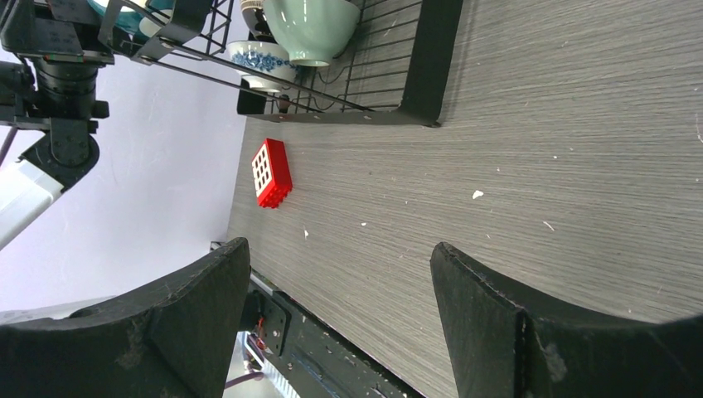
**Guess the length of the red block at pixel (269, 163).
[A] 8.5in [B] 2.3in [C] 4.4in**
C

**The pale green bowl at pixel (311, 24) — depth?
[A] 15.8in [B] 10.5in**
A

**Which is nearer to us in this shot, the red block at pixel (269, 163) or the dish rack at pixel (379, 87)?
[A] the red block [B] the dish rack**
B

